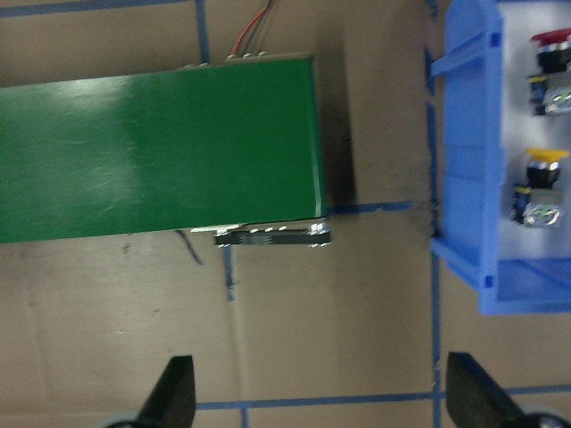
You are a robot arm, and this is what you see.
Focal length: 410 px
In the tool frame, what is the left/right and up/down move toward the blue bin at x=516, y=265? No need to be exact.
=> 23cm to the right / 3cm down
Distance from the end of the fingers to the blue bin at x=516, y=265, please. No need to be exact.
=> 36cm
